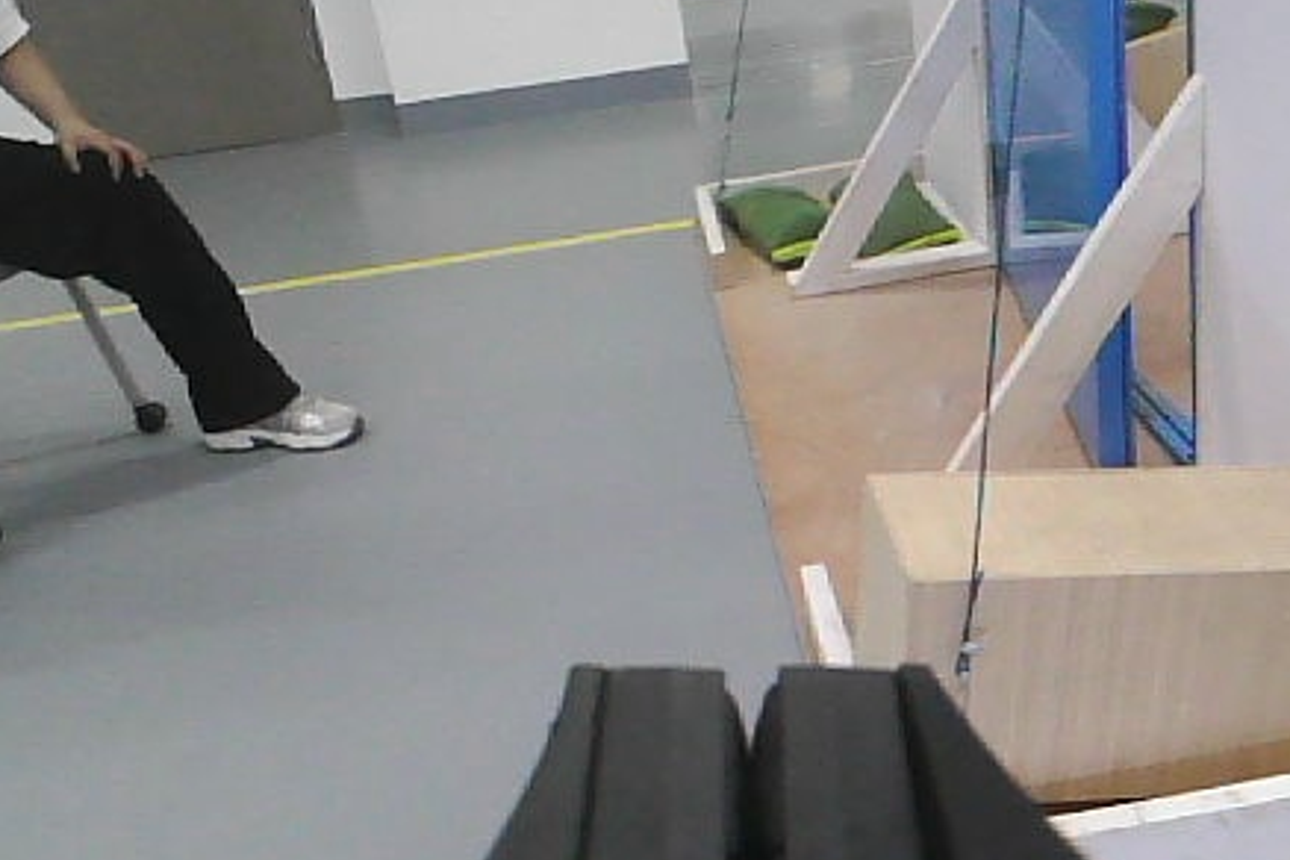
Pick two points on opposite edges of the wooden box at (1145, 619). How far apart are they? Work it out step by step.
Real size ~ 30.6 cm
Edge pixels: (1142, 470), (1149, 794)
Size in the image = sqrt((1149 - 1142)**2 + (794 - 470)**2) = 324 px
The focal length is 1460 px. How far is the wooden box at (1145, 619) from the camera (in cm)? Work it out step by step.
Distance = focal length * real size / size in the image = 1460 * 30.6 / 324 = 137.9 cm
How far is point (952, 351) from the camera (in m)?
2.498
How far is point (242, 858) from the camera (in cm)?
155.8
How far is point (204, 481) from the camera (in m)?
2.478
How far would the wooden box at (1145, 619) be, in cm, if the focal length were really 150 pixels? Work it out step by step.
Distance = focal length * real size / size in the image = 150 * 30.6 / 324 = 14.2 cm
